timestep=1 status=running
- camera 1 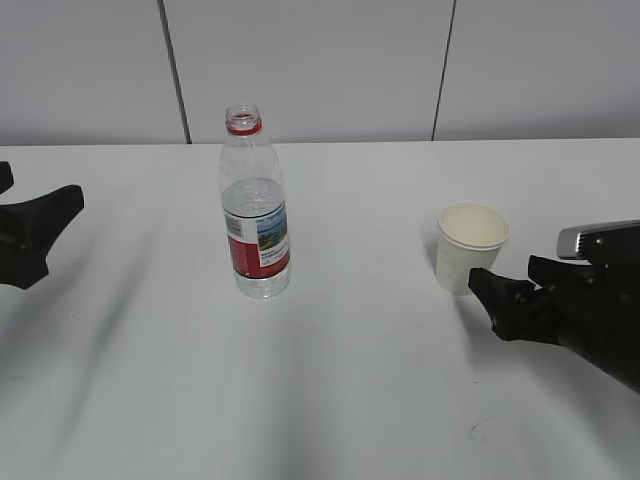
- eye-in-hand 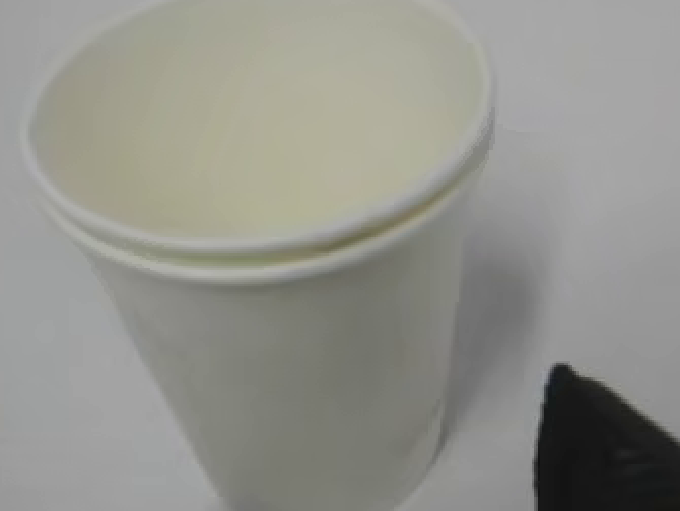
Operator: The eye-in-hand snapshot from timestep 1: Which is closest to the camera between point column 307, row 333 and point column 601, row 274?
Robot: point column 307, row 333
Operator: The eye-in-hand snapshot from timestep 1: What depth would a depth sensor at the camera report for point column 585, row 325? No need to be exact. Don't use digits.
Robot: twenty-three centimetres
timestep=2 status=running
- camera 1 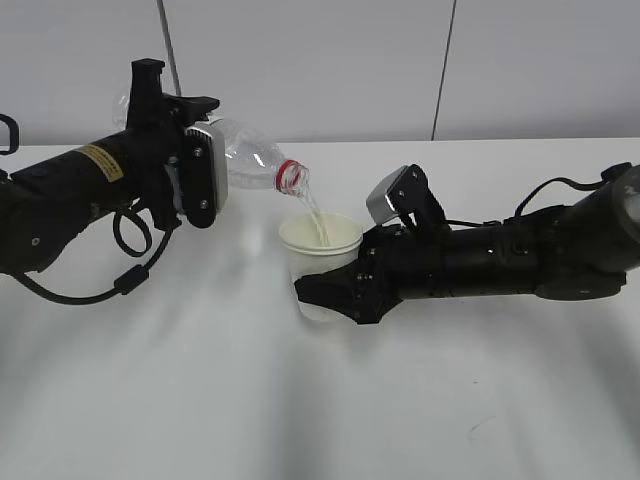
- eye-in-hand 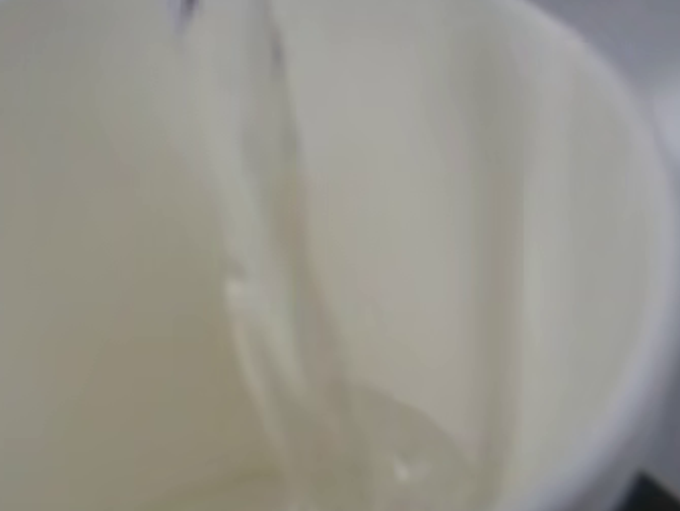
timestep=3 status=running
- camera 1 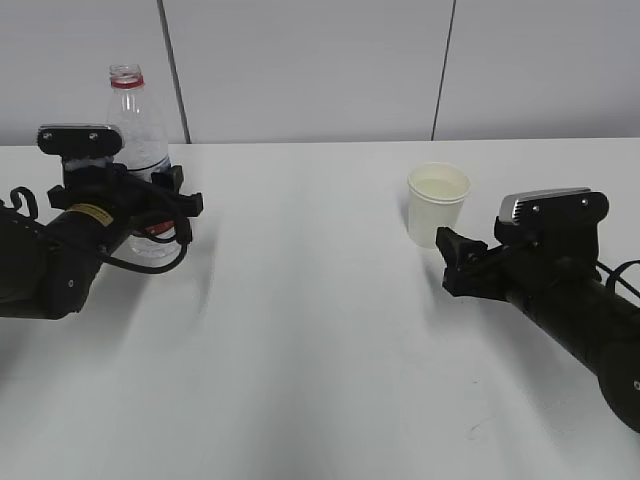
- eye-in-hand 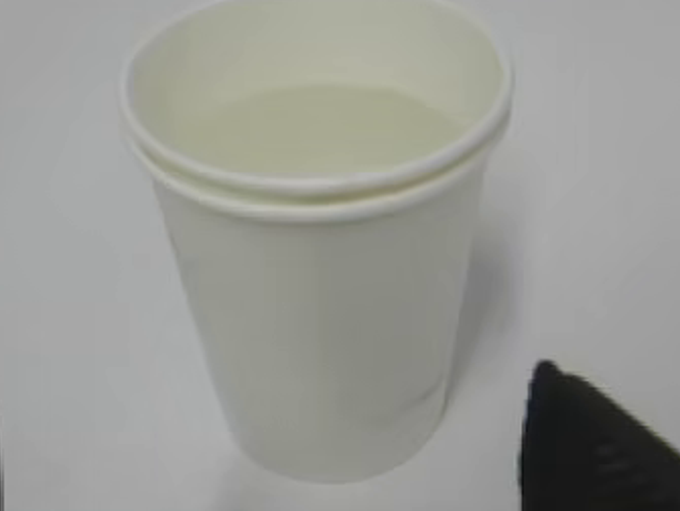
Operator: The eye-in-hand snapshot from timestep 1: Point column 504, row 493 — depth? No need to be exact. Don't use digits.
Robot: twenty centimetres
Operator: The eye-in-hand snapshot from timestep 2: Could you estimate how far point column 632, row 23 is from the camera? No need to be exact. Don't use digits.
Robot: twenty-nine centimetres
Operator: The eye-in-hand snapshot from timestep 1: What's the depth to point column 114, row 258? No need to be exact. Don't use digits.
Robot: fourteen centimetres
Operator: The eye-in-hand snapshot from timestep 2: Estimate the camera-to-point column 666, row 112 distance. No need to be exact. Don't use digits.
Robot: twenty-six centimetres
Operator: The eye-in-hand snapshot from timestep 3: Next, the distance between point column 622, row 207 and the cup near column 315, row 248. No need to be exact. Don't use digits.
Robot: fifteen centimetres
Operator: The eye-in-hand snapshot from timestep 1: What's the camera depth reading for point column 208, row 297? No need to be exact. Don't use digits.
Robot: fourteen centimetres
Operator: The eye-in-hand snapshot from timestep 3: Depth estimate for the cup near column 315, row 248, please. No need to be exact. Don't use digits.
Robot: sixteen centimetres
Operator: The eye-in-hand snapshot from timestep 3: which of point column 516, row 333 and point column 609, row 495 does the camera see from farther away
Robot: point column 516, row 333
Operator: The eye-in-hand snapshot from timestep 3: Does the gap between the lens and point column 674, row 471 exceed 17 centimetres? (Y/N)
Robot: N
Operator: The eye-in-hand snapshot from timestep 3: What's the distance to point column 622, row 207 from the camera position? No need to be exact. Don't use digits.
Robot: twenty-nine centimetres
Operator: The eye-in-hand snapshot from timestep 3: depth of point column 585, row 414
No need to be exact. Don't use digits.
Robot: eleven centimetres
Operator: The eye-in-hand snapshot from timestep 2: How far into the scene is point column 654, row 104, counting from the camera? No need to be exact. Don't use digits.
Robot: twenty-six centimetres
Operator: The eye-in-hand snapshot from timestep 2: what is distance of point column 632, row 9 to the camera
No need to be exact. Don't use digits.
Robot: twenty-nine centimetres
